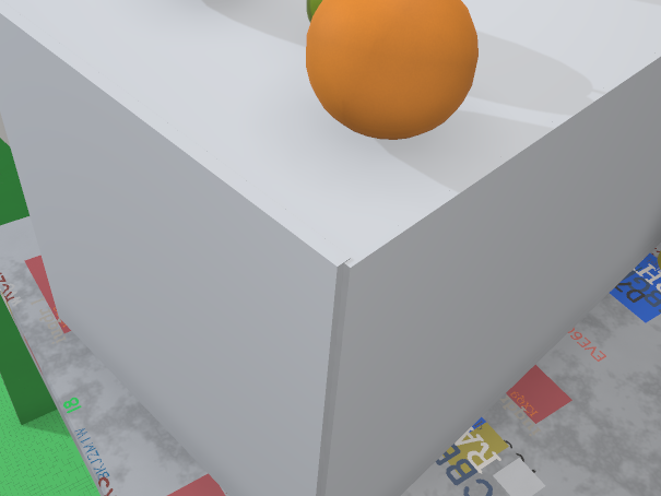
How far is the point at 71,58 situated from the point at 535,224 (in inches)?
10.62

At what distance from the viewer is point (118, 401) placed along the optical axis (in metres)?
0.59

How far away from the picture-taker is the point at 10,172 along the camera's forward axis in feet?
3.54

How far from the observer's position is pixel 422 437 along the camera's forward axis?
1.657 feet

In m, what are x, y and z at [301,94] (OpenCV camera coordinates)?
(-0.015, -0.078, 0.386)

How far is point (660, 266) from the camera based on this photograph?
73.2 cm

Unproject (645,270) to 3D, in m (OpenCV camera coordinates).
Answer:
(0.306, 0.022, 0.730)

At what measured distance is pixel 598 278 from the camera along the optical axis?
0.64m

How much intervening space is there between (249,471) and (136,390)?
14.2 cm

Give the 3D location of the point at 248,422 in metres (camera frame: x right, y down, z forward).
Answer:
(-0.048, 0.102, 0.445)

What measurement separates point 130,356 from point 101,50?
0.24 m

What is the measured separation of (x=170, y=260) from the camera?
415 mm

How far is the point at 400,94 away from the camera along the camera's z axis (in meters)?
0.32

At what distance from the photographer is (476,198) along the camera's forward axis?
354mm

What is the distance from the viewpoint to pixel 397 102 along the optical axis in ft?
1.05
